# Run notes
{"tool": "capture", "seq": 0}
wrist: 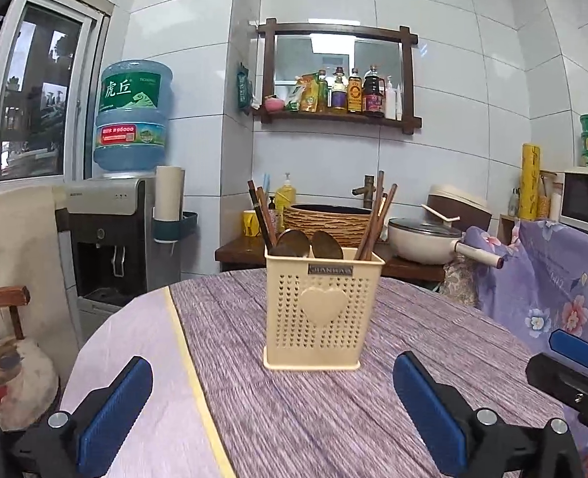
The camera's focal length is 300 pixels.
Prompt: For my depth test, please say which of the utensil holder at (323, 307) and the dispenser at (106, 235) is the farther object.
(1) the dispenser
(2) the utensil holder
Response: (1)

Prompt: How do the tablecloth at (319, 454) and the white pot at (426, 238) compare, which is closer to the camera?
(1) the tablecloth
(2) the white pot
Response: (1)

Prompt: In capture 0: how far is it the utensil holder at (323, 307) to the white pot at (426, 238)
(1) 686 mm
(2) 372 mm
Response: (1)

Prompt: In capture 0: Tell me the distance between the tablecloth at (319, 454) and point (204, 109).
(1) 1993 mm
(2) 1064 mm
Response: (2)

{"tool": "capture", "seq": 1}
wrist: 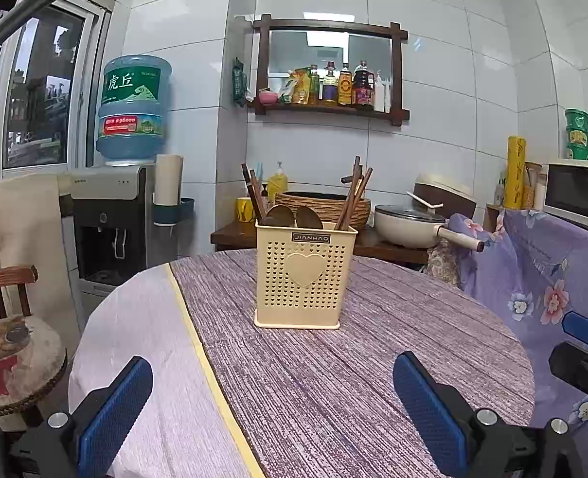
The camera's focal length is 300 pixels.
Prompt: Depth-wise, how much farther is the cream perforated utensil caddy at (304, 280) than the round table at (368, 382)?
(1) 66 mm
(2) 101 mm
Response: (2)

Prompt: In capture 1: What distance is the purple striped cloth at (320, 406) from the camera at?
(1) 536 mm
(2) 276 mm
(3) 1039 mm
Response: (2)

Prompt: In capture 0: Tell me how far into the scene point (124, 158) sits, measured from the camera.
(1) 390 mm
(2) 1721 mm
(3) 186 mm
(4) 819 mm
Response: (4)

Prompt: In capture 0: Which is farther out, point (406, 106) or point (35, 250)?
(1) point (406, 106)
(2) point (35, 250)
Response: (1)

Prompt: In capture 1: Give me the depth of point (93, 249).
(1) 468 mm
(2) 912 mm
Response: (2)

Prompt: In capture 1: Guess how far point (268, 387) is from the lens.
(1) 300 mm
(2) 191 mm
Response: (1)

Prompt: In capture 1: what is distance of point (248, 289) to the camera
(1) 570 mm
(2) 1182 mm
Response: (1)

